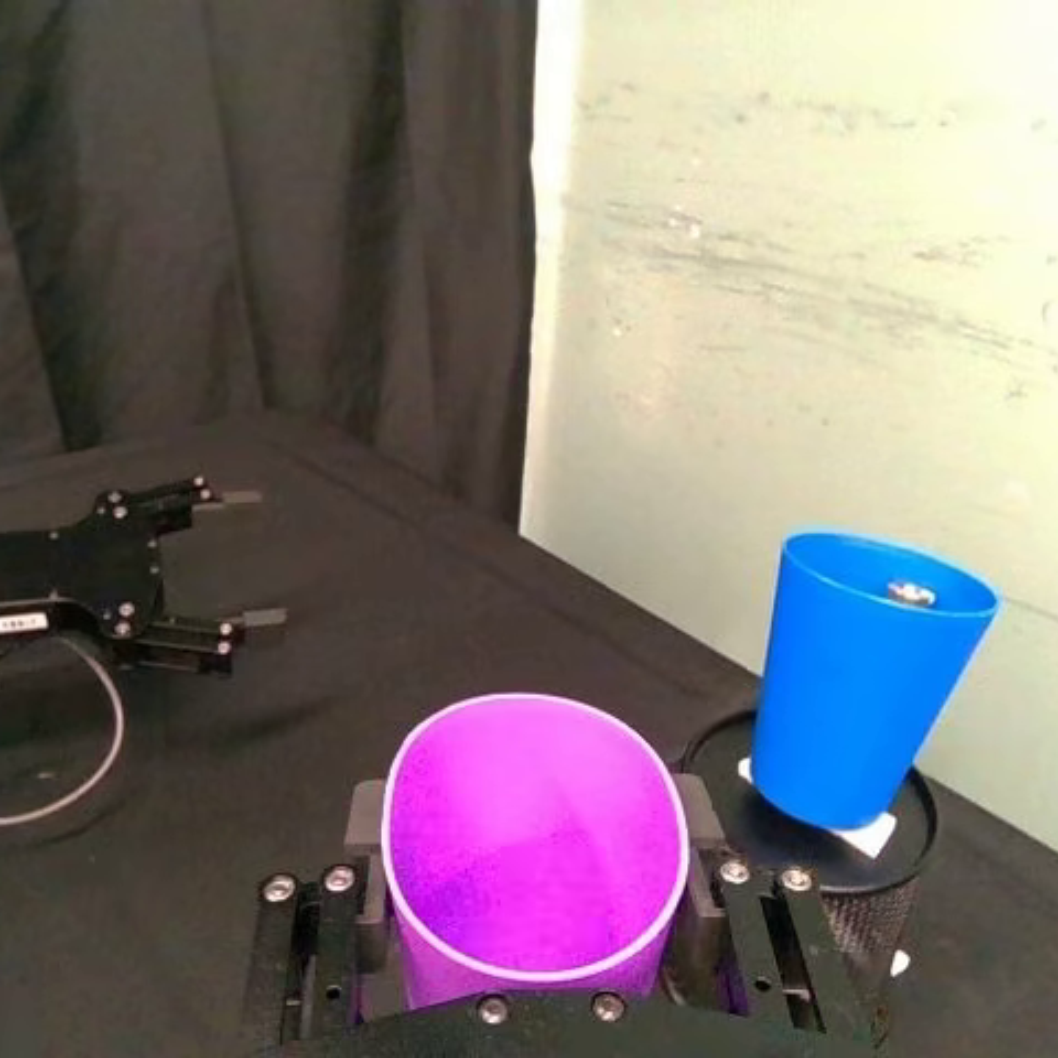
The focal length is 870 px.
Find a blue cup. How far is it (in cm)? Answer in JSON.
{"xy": [878, 627], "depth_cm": 24.2}
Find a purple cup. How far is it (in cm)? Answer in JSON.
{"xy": [536, 849], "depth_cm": 17.1}
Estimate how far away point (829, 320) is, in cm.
71.9
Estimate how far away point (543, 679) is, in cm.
50.9
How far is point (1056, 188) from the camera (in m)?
0.566
